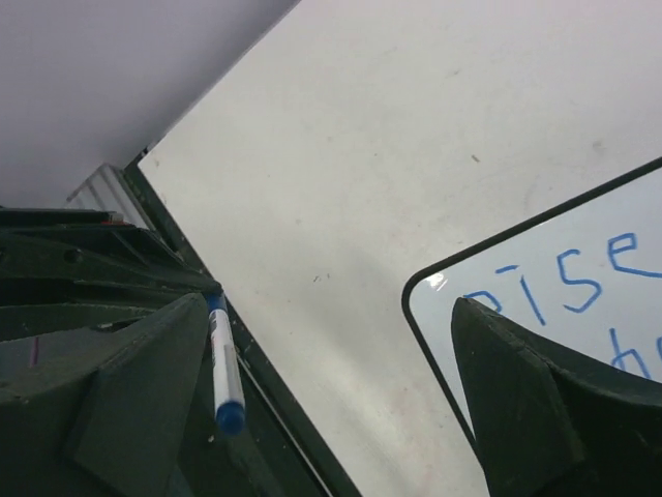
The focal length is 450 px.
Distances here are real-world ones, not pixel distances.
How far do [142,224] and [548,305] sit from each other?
57.9 cm

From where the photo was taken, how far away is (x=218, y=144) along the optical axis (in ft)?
2.225

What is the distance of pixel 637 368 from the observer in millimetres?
323

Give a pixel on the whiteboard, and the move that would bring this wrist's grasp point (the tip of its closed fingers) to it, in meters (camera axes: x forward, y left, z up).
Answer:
(564,259), offset (0.165, -0.166, 0.010)

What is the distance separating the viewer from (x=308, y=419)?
0.514m

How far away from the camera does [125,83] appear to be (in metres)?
0.678

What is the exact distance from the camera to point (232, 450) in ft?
1.743

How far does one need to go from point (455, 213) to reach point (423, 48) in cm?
24.2

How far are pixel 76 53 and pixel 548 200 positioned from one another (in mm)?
631

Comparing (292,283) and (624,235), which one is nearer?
(624,235)

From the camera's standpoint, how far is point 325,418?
506 mm

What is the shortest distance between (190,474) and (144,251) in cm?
36.8

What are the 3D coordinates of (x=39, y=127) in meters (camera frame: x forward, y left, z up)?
(0.646, 0.419, 0.174)

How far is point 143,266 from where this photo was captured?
10.70 inches

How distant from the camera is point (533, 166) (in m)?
0.502

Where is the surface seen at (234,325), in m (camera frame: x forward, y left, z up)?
(0.584, 0.125, -0.100)

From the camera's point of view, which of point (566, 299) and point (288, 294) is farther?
point (288, 294)

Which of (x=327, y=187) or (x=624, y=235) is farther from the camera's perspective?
(x=327, y=187)
